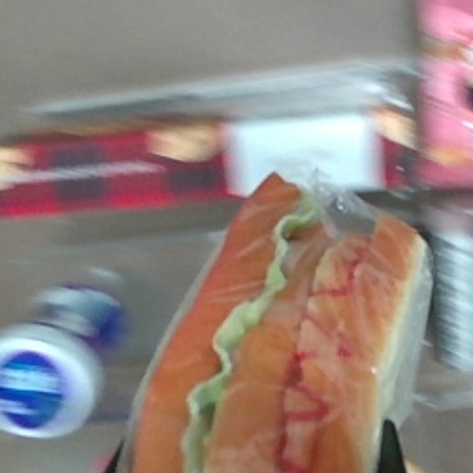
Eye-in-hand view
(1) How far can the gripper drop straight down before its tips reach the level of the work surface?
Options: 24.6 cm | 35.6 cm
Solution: 35.6 cm
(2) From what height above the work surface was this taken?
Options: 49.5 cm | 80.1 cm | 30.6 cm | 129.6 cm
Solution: 49.5 cm
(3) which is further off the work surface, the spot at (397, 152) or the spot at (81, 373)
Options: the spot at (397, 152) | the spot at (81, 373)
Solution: the spot at (81, 373)
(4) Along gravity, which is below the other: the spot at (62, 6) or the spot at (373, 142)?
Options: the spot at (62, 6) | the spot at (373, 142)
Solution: the spot at (62, 6)
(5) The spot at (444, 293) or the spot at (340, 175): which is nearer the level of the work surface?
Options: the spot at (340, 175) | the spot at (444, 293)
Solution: the spot at (340, 175)
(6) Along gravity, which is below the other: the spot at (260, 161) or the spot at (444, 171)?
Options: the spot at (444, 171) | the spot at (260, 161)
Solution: the spot at (444, 171)
